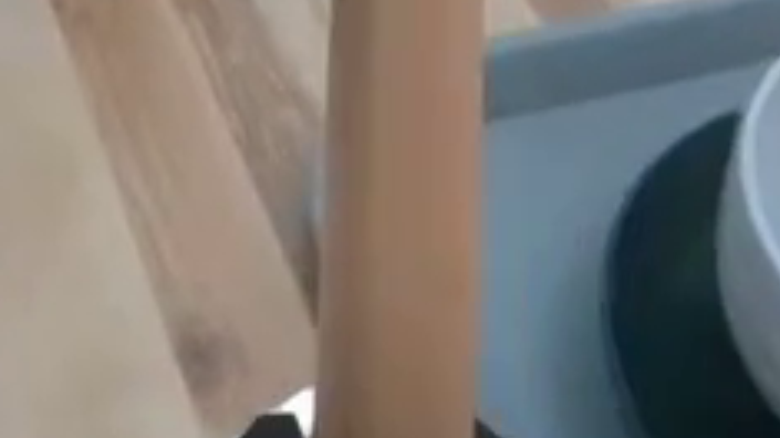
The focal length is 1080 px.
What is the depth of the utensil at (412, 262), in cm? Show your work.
True span ≈ 1.2 cm
Endpoints: (319, 259), (478, 265)
Span in the image = √((478 - 319)² + (265 - 259)²) = 159 px
Depth = focal length × true span / span in the image = 1080 × 1.2 / 159 = 8.2 cm
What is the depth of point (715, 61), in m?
0.399
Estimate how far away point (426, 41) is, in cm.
8.1
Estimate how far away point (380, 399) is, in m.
0.081
